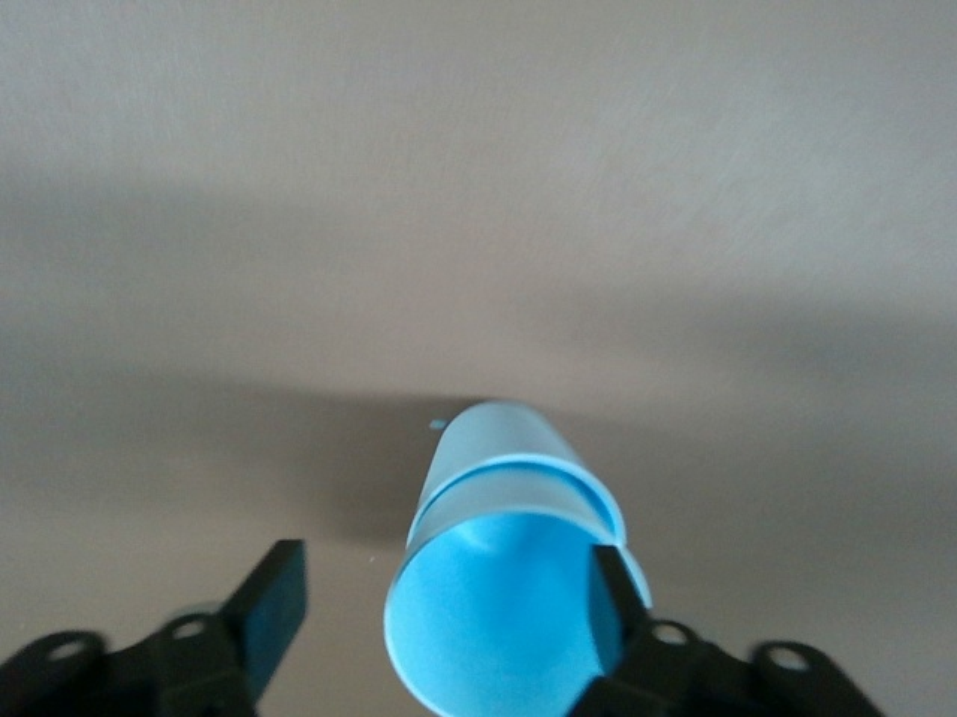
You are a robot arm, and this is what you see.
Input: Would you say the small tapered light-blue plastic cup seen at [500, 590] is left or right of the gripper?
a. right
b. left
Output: a.
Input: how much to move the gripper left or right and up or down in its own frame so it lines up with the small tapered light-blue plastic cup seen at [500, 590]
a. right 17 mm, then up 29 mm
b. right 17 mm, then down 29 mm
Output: b.
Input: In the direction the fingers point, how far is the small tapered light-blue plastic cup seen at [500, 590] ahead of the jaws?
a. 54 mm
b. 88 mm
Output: a.
